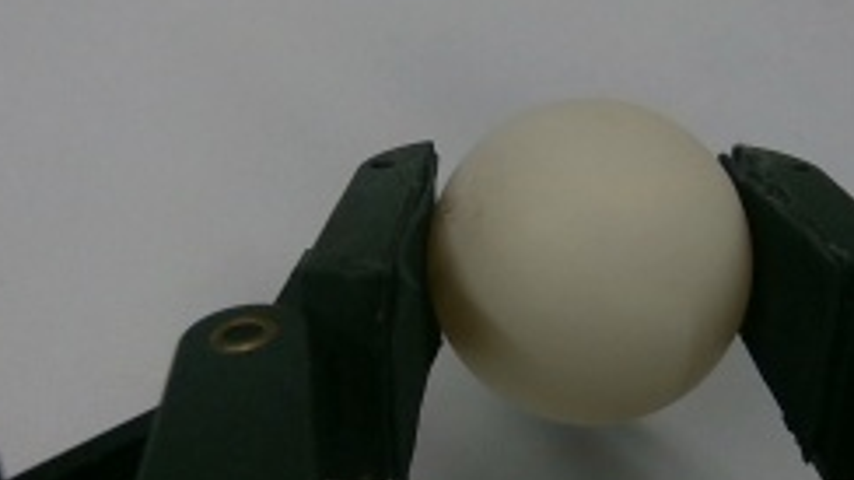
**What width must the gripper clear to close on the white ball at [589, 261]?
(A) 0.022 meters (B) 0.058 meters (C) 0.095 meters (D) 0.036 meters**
(D)

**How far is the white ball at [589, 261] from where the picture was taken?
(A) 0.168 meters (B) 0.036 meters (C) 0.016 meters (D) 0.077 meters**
(D)

